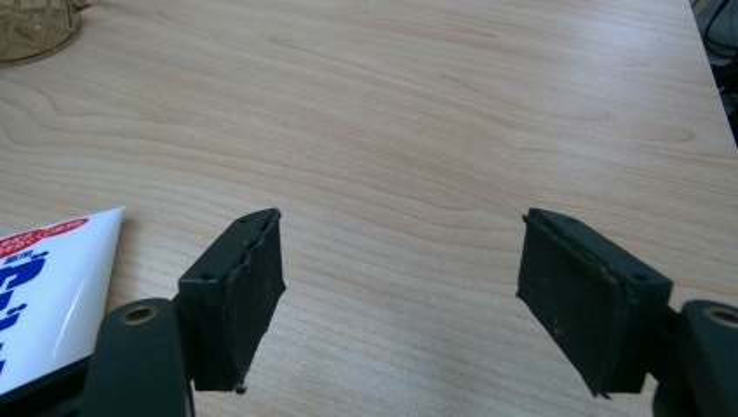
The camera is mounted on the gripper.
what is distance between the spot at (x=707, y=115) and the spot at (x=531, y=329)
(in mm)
Around 182 millimetres.
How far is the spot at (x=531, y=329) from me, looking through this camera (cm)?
Around 14.1 centimetres.
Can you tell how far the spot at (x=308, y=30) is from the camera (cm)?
Around 25.7 centimetres.
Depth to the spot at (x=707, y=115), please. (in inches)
Around 8.5 inches.
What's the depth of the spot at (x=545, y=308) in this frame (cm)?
Around 8.9 centimetres.
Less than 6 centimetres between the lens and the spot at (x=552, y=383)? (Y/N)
N.
